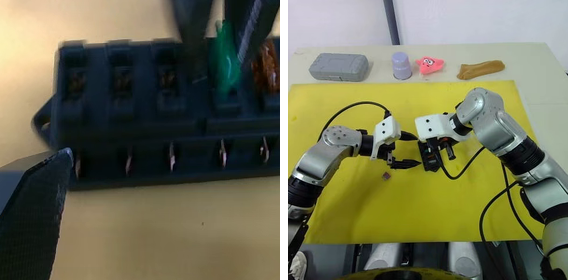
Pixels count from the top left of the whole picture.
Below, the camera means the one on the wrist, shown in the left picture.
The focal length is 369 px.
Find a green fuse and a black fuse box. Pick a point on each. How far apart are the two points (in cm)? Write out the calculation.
Green fuse: at (227, 65), depth ≈ 11.6 cm
Black fuse box: at (190, 119), depth ≈ 12.3 cm
Gap in the image plane ≈ 2.0 cm
Depth gap = 12.3 − 11.6 = 0.7 cm
Distance = √(gap in the image plane² + depth gap²) = √(2.0² + 0.7²) = 2.1 cm
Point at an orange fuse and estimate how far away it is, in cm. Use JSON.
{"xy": [267, 67], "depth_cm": 12.9}
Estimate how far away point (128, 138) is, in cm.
12.6
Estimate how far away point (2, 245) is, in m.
0.062
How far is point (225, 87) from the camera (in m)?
0.123
